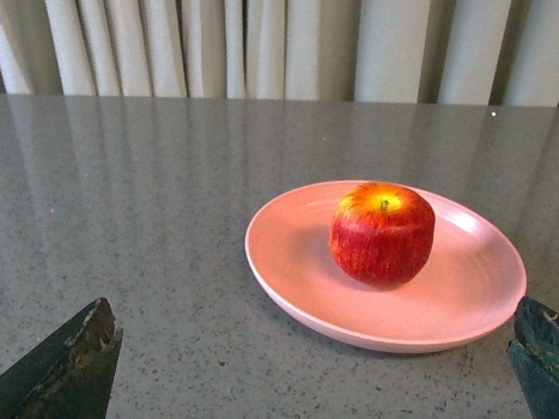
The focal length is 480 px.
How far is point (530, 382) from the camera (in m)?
0.092
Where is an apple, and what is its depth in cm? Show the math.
Pixel: (381, 226)
Edges: (332, 217), (430, 250)
Apparent size = √((430 − 332)² + (250 − 217)²) = 103 px
Physical size ≈ 6.7 cm
Distance from the camera = focal length × physical size ÷ apparent size = 480 × 6.7 ÷ 103 = 31.2 cm
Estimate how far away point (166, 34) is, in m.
0.678
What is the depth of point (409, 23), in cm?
65.8
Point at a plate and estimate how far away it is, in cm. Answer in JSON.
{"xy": [469, 287], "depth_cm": 33.3}
